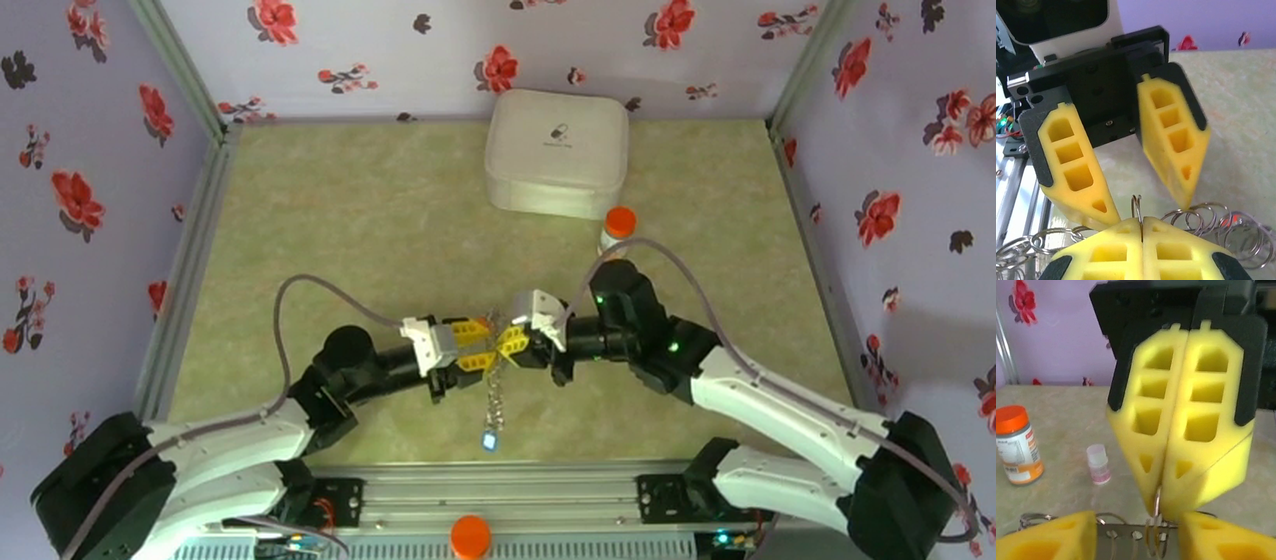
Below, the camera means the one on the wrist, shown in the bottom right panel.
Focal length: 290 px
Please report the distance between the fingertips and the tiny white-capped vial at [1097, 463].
approx. 303 mm
